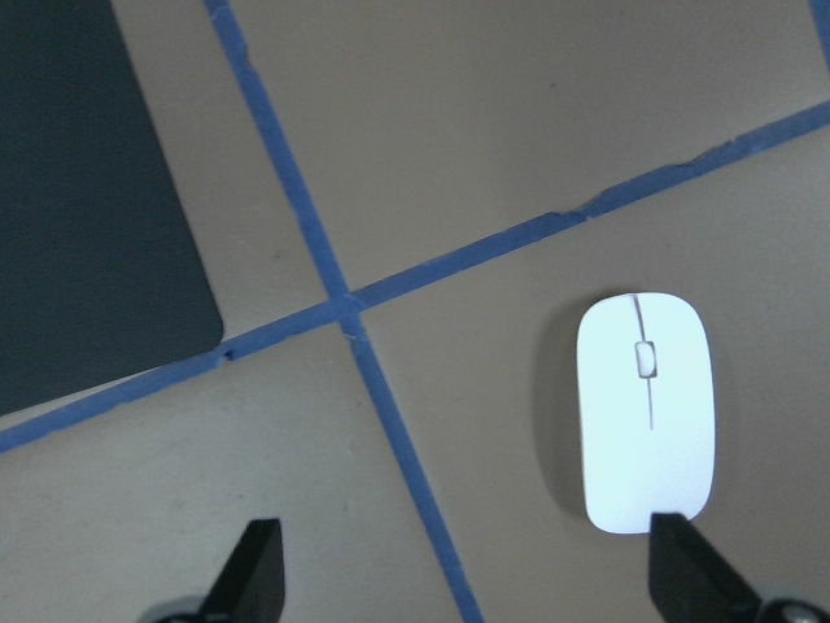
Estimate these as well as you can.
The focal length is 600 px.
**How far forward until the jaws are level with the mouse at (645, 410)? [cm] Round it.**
10

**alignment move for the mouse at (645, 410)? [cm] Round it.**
8 right, then 1 up

